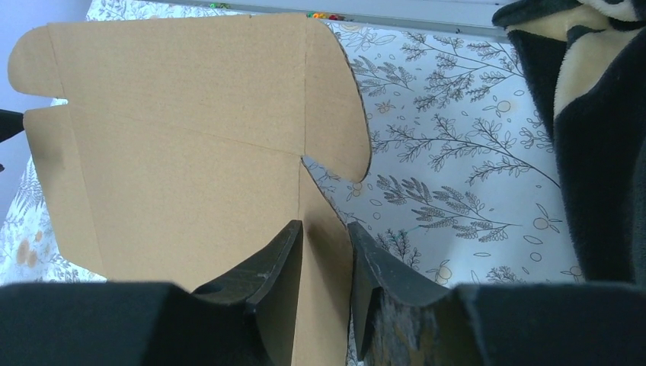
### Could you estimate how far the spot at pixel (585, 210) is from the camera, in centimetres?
About 20.0 centimetres

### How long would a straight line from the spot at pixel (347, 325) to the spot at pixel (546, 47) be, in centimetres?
About 24.0 centimetres

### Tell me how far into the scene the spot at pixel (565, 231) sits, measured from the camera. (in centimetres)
About 21.6 centimetres

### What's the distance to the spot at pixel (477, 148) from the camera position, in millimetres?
About 252 millimetres

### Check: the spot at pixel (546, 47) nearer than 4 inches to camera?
No

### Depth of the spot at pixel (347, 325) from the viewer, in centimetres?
About 14.7 centimetres

